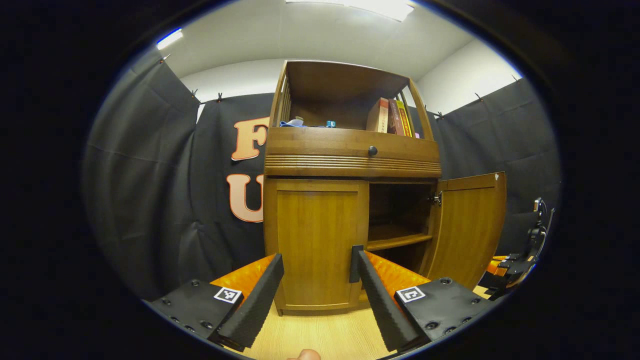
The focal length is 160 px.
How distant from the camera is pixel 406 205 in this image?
63.8 centimetres

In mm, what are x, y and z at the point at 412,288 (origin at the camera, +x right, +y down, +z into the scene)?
(57, 74, 64)

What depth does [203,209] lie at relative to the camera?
0.786 metres

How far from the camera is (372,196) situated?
0.758 metres

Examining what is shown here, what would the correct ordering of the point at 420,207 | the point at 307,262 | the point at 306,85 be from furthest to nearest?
the point at 306,85, the point at 420,207, the point at 307,262

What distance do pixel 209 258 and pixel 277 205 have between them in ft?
2.783

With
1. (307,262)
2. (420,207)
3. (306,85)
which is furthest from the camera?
(306,85)

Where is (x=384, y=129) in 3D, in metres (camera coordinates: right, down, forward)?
(0.269, -0.246, 0.587)

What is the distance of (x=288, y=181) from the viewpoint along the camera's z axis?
1.311 ft

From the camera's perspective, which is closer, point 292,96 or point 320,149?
point 320,149

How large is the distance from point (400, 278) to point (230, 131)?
44.68 inches

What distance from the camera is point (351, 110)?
2.718 feet

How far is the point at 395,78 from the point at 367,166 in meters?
0.602

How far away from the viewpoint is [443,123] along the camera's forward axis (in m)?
1.006

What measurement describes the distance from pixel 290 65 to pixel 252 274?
818mm

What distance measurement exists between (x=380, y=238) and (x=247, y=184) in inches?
29.48

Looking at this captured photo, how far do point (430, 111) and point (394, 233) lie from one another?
1.360 meters

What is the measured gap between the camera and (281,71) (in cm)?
48.6

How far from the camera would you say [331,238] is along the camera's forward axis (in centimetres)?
40.2

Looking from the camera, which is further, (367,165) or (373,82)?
(373,82)

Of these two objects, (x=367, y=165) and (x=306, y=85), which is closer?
(x=367, y=165)

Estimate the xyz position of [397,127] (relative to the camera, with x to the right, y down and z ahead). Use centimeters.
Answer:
(33.0, -26.1, 58.0)

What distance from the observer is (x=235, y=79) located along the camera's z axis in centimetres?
125.3
